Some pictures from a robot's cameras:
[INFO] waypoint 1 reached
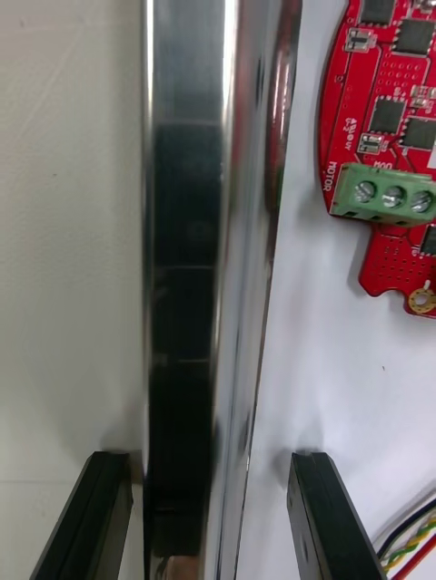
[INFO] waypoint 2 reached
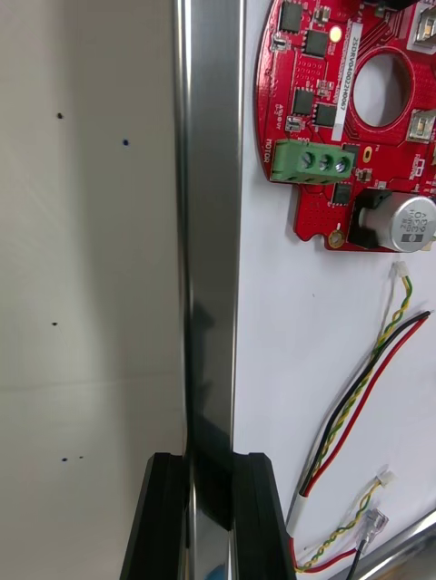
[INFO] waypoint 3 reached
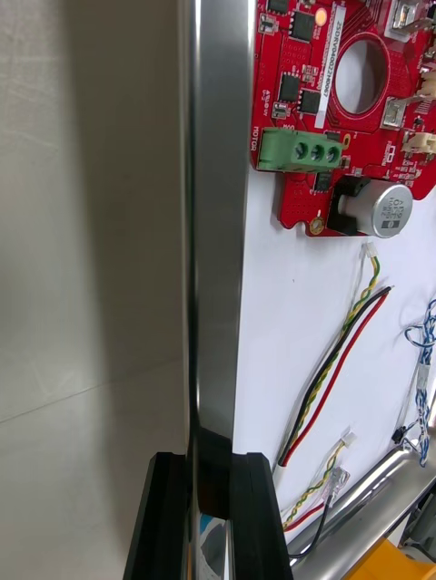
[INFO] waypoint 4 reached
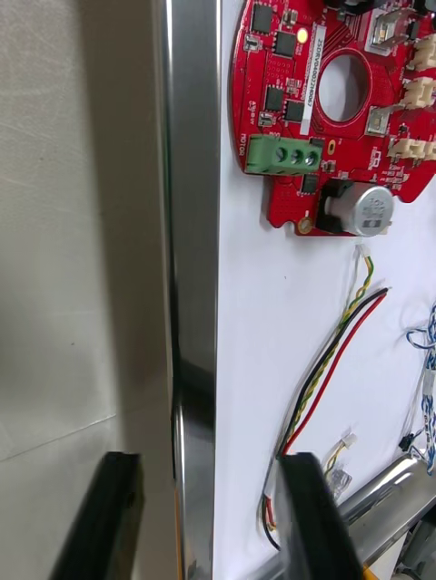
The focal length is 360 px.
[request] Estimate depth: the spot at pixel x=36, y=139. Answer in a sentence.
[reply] I'd say 7.8cm.
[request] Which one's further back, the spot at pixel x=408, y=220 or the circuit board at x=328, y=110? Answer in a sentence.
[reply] That would be the spot at pixel x=408, y=220.
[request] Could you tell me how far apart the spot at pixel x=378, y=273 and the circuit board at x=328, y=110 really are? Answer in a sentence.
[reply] That's roughly 8.5cm.
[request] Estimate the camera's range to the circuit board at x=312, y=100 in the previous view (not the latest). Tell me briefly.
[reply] Somewhere near 12.0cm.
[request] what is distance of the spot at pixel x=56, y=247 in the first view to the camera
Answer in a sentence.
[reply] The spot at pixel x=56, y=247 in the first view sits about 8.1cm away.
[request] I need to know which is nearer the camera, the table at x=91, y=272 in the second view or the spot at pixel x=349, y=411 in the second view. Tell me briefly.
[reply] Should be the table at x=91, y=272 in the second view.
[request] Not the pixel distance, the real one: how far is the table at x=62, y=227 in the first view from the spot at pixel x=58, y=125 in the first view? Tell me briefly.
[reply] Roughly 2.1cm in a straight line.
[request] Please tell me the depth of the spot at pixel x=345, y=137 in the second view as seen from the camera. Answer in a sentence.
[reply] I'd say 12.9cm.
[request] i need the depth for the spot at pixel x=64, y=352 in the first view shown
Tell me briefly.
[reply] Approximately 9.0cm.
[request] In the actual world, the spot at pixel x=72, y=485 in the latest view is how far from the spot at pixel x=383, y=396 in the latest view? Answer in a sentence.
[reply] I'd say 18.7cm.
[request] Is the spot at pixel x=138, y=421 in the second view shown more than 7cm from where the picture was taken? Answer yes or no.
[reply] Yes.
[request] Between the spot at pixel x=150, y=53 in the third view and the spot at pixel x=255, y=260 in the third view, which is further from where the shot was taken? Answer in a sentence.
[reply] The spot at pixel x=255, y=260 in the third view is more distant.
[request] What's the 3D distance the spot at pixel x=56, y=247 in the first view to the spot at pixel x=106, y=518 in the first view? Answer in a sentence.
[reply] I'd say 6.1cm.
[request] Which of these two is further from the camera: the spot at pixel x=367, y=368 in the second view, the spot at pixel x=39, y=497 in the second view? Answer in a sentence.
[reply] The spot at pixel x=367, y=368 in the second view is further.
